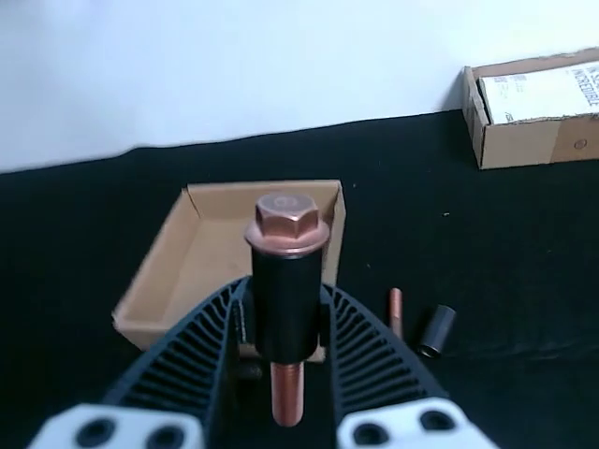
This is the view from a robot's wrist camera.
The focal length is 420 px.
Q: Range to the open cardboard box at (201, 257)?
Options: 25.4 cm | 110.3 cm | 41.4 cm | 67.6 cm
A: 41.4 cm
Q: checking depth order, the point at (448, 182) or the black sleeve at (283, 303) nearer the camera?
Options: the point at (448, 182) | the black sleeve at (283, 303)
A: the black sleeve at (283, 303)
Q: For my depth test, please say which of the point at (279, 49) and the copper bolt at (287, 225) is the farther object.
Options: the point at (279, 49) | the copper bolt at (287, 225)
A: the point at (279, 49)
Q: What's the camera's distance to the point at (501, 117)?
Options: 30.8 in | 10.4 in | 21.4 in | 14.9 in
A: 14.9 in
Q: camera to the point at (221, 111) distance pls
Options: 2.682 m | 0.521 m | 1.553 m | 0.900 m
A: 0.521 m
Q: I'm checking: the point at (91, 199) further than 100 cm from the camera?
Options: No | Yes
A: No
